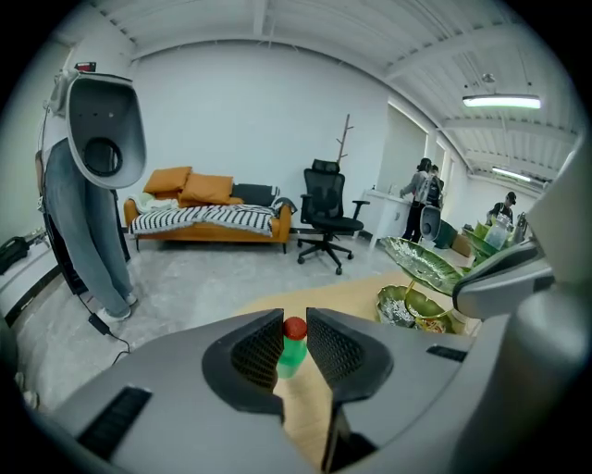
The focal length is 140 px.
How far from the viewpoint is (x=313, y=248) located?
1.436 m

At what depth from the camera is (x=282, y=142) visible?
1594 mm

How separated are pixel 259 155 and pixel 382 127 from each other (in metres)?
2.081

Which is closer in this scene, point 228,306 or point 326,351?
point 326,351

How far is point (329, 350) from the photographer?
7.5 cm

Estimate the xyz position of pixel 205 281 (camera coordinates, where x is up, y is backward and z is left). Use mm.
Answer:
(-320, -939, 680)

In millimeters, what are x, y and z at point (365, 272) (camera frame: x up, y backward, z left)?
(-346, -1364, -732)

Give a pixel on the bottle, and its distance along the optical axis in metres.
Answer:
(289, 355), 0.105 metres

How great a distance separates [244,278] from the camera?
1066 mm

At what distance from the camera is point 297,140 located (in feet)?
5.325

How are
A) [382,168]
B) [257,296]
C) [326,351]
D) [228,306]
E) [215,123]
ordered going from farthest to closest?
[382,168] > [215,123] > [257,296] > [228,306] > [326,351]

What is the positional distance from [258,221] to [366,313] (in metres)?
1.120

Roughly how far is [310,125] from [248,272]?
6.401 feet

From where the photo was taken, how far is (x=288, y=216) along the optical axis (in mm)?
1284

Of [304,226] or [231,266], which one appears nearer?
[231,266]

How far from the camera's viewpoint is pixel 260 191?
1.696 m

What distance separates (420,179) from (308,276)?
200.0cm

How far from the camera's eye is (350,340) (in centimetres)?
6.5
